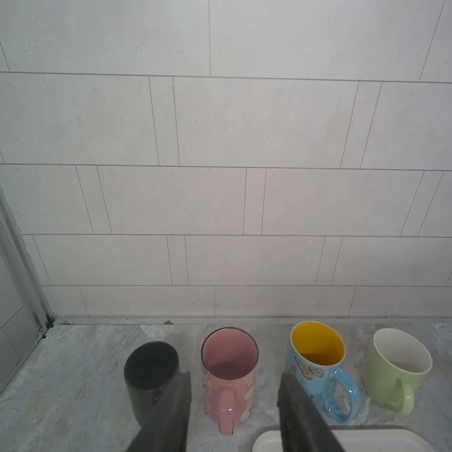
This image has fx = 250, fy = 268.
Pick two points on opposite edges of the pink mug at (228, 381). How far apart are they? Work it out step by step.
Actual size: about 7.1 cm
Edge pixels: (205, 381), (254, 381)
Apparent size = 254 - 205 = 49 px
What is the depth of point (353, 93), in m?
0.414
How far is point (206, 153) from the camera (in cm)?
45.5
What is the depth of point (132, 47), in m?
0.382
